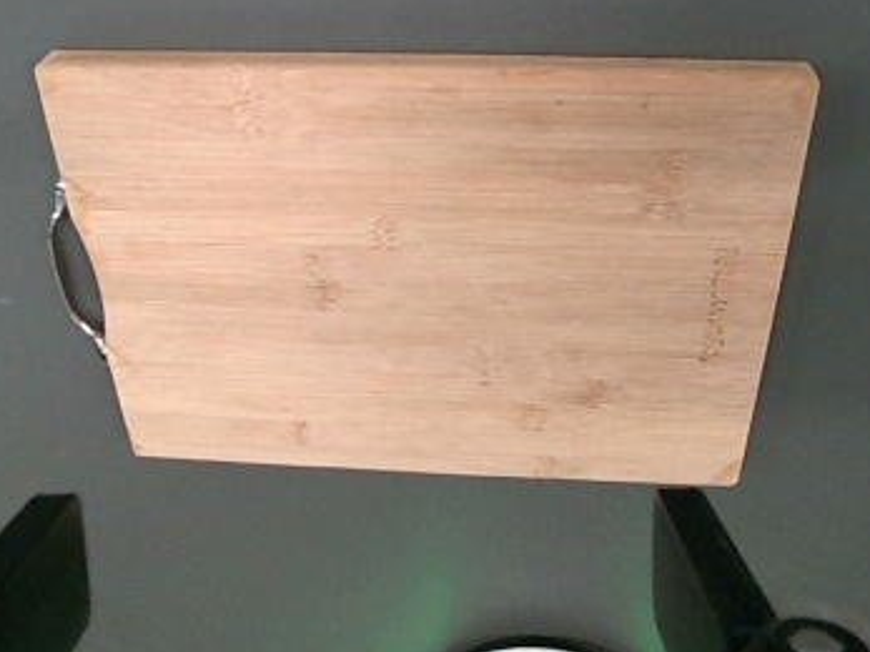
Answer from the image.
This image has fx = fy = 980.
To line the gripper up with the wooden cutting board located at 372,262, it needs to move 0.019 meters to the left.
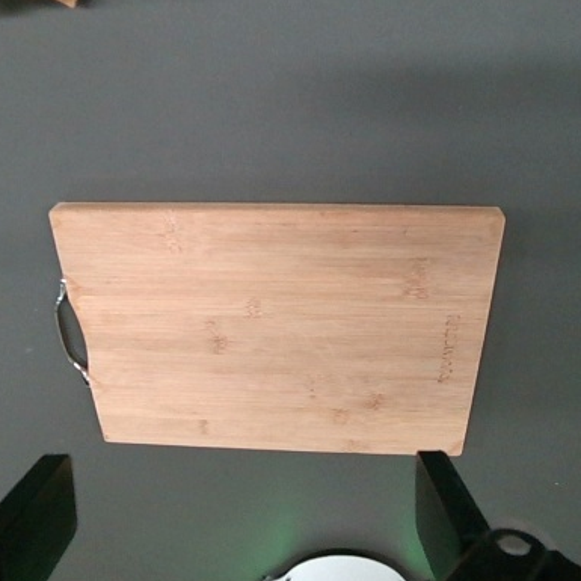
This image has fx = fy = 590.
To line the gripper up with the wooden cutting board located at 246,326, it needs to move 0.020 meters to the left.
